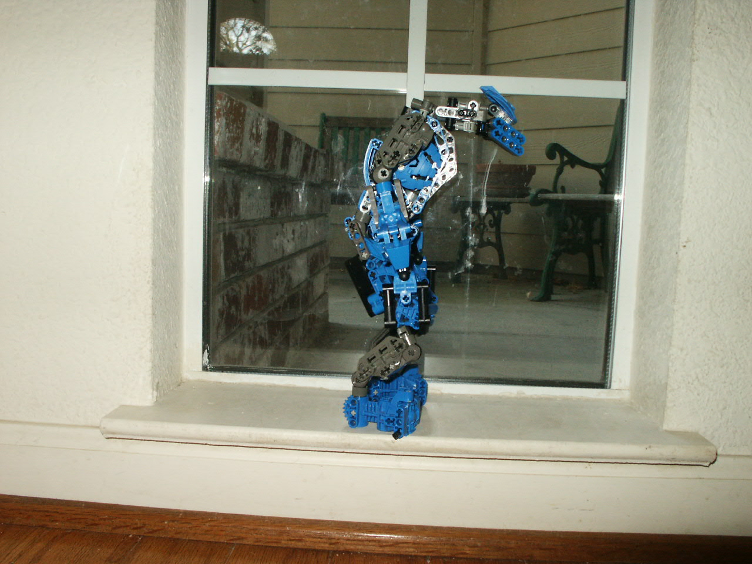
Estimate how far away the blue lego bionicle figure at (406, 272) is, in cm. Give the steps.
Endpoints: (485, 86), (351, 428)
Actual size: about 30.3 cm
Size in the image = sqrt((485 - 351)^2 + (428 - 86)^2) = 367 px
Focal length: about 760 px
Depth = focal length * actual size / size in the image = 760 * 30.3 / 367 = 62.7 cm
